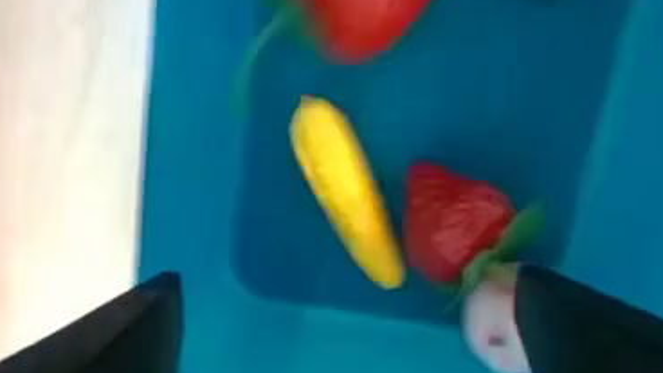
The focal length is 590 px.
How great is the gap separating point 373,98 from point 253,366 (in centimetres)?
8.6

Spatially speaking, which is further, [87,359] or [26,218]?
[26,218]

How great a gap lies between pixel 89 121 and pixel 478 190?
0.12 metres

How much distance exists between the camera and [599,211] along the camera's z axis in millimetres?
185

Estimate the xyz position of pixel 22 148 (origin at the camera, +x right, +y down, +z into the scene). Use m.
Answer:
(-0.102, -0.013, 0.185)

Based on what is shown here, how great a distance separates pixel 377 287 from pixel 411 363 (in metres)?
0.03

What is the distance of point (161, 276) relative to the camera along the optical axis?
0.328ft

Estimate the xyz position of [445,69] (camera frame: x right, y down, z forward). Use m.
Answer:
(0.033, -0.034, 0.175)

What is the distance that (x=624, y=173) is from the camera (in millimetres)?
182

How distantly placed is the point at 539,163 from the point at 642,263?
0.05 metres

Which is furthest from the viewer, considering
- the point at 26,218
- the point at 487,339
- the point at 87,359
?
the point at 26,218

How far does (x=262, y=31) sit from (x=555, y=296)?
0.371 feet

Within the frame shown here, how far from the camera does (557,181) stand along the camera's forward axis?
0.600 ft

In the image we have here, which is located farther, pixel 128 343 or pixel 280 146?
pixel 280 146

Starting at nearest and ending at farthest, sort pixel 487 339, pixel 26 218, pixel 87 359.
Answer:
pixel 87 359
pixel 487 339
pixel 26 218

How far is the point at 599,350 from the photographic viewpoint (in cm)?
8.3

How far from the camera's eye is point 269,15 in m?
0.17

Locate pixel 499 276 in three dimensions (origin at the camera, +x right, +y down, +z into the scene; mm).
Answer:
(47, 25, 167)

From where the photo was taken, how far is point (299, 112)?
168 millimetres

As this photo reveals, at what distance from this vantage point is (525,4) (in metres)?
0.17

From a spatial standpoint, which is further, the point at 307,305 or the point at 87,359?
the point at 307,305

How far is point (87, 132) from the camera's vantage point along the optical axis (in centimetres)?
18.4

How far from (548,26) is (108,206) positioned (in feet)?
0.48
